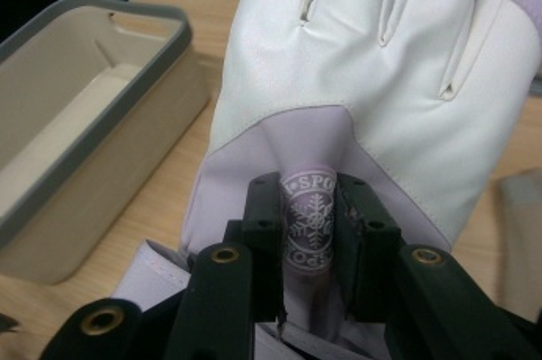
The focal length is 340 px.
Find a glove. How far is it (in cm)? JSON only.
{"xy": [375, 88], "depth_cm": 9.6}
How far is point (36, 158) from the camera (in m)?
0.368
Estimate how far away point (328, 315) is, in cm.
9.5
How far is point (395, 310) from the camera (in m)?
0.073
